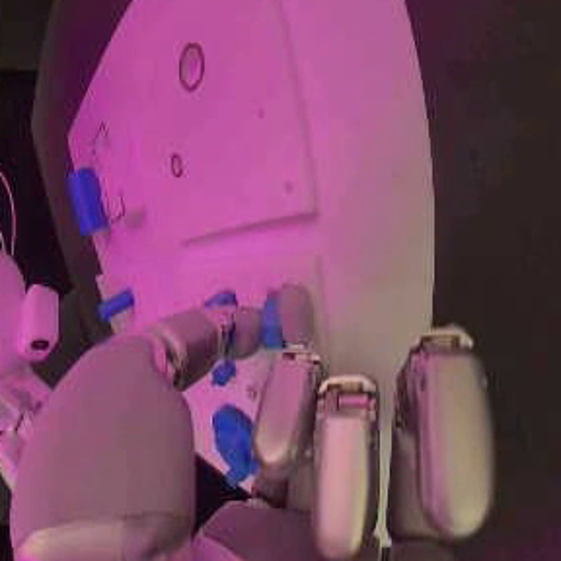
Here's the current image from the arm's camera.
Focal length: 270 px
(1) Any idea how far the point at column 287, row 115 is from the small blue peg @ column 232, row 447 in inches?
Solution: 7.5 in
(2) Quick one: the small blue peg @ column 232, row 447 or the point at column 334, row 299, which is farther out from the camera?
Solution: the small blue peg @ column 232, row 447
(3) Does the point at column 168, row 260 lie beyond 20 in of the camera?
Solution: no
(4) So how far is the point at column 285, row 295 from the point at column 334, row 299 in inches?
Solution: 0.9 in
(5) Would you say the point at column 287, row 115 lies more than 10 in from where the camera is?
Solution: no
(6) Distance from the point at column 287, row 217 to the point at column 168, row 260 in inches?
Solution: 4.4 in
